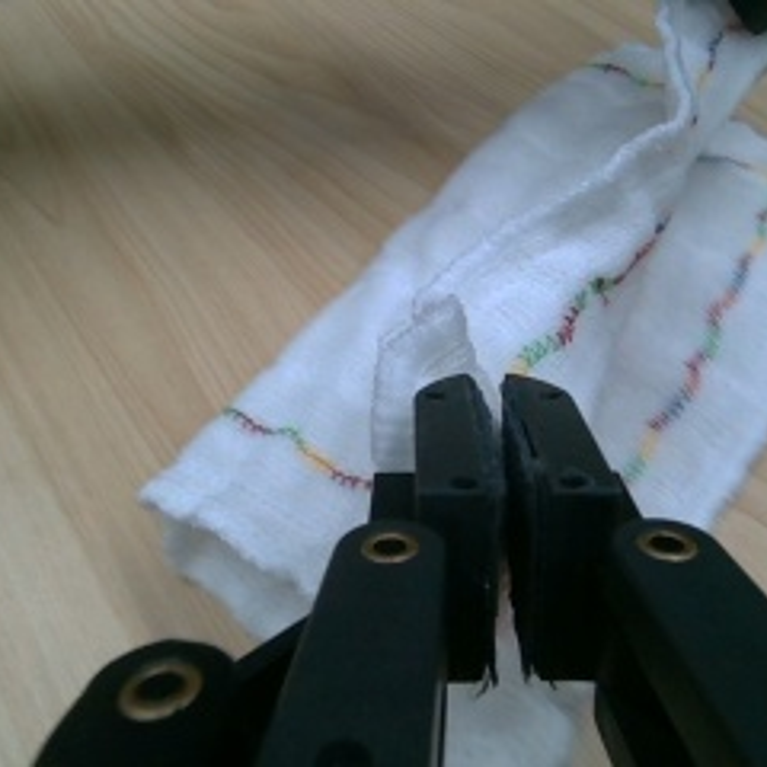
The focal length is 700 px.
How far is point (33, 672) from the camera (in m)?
0.157
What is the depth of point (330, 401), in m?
0.192
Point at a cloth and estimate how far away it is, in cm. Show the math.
Pixel: (643, 324)
Endpoints: (427, 208), (724, 499)
Size in the image = √((724 − 427)² + (499 − 208)²) = 416 px
Actual size ≈ 13.9 cm
Depth = focal length × actual size / size in the image = 700 × 13.9 / 416 = 23.4 cm
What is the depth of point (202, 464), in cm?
17.6
